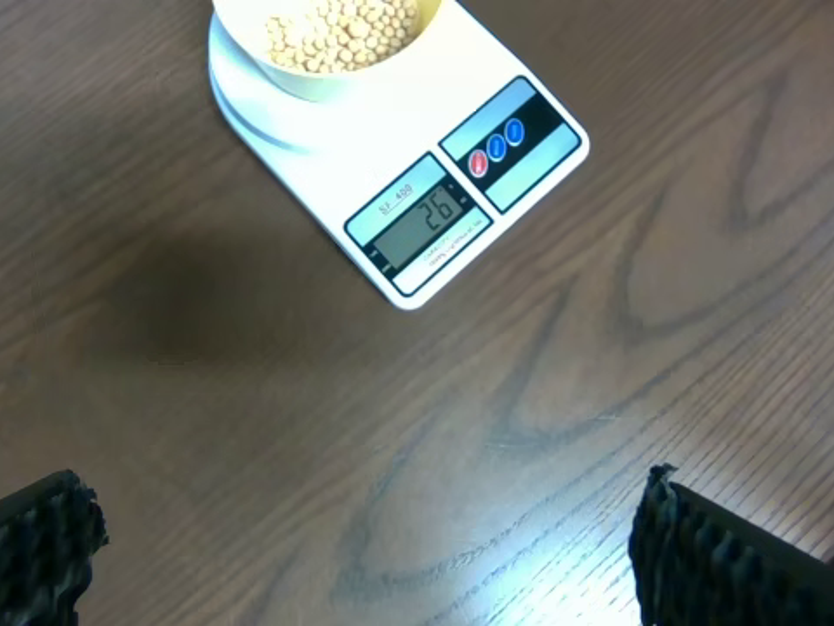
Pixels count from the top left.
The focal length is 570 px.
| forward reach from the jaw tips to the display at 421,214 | 23.9 centimetres. |
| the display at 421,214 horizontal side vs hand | Right. |
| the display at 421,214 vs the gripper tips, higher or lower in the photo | Higher. |
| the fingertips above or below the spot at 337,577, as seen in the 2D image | Above. |
